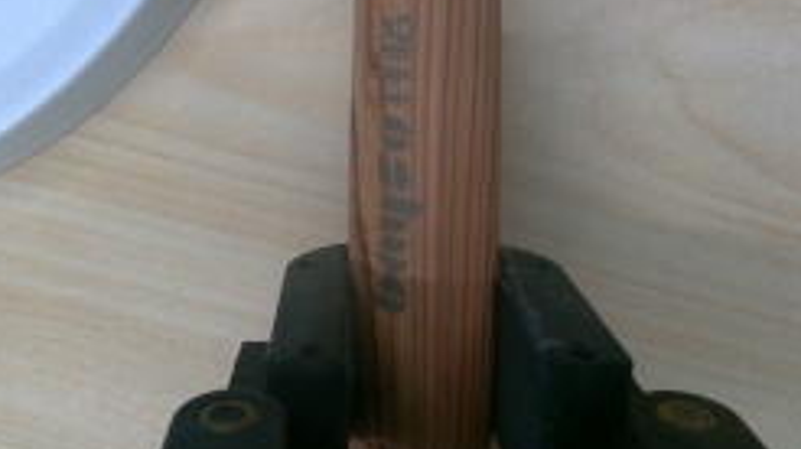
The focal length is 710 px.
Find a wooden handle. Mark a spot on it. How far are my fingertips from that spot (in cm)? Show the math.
Where the fingertips would meet: at (412, 314), depth ≈ 11.2 cm
Wooden handle: at (428, 27), depth ≈ 8.4 cm
Ahead = object depth − fingertip depth = 8.4 − 11.2 = -2.8 cm
Right of the fingertips ≈ 0.0 cm
Down from the fingertips ≈ -3.6 cm
Straight-line distance = √(ahead² + right² + down²) = √((-2.8)² + 0.0² + (-3.6)²) = 4.6 cm
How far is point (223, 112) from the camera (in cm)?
13.7
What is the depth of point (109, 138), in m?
0.14
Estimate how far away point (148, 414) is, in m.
0.14
